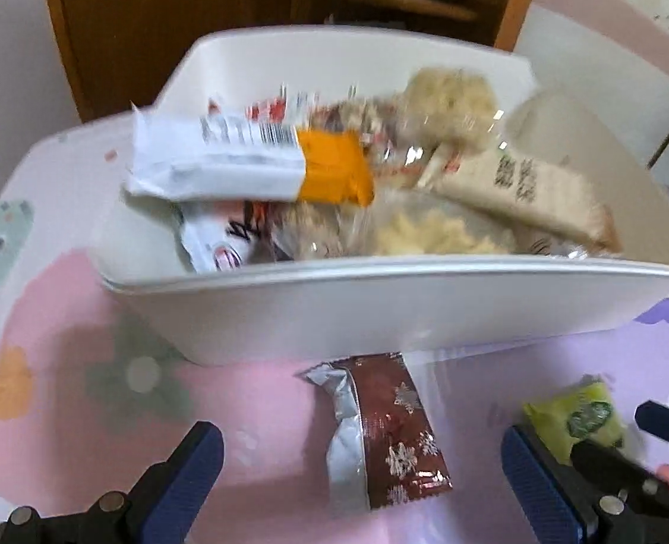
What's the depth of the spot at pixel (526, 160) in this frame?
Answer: ~20.7 cm
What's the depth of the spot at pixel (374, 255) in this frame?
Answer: ~18.0 cm
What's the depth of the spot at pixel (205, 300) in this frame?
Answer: ~11.2 cm
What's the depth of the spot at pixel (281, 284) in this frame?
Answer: ~10.9 cm
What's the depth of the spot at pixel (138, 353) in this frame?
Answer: ~17.6 cm
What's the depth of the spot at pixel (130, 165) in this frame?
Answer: ~13.3 cm
